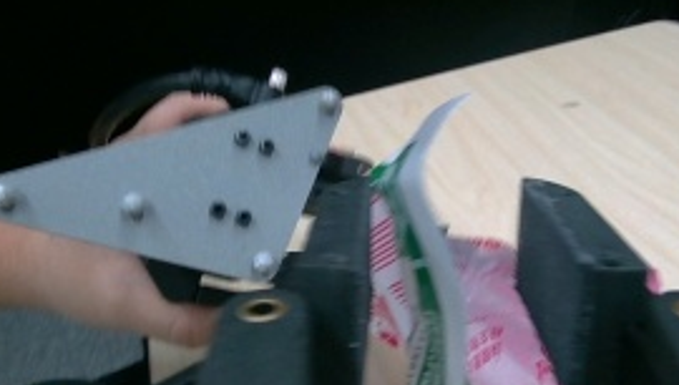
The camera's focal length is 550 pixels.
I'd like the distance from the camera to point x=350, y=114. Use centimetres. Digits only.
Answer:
51.1
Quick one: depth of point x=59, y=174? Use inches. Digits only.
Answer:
5.4
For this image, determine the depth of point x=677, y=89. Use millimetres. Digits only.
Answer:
482
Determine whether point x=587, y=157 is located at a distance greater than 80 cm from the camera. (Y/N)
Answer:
N
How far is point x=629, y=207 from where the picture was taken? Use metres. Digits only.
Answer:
0.371
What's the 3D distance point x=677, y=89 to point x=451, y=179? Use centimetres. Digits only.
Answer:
25.5
